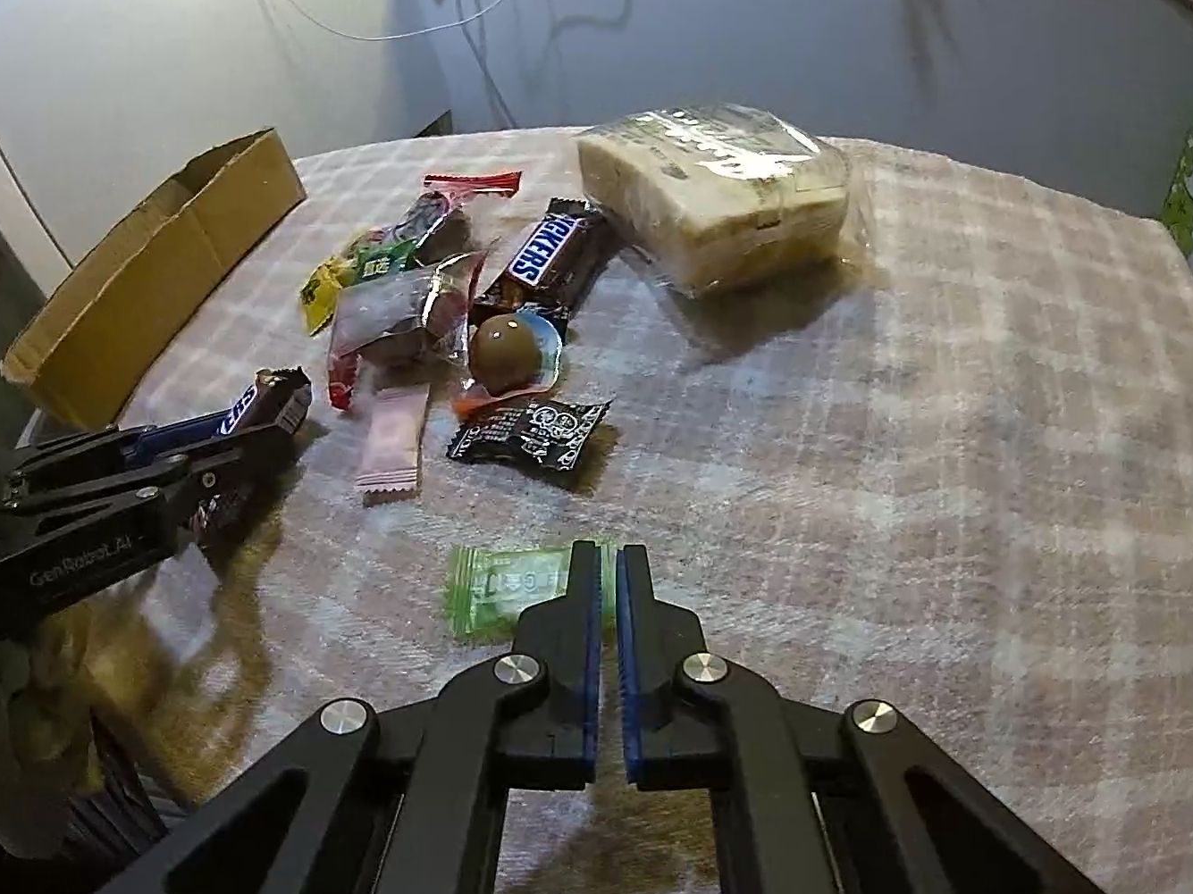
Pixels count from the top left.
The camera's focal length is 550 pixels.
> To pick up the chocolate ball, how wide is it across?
25 mm
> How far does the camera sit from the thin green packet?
142 mm
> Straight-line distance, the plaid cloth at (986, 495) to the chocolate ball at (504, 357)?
161 mm
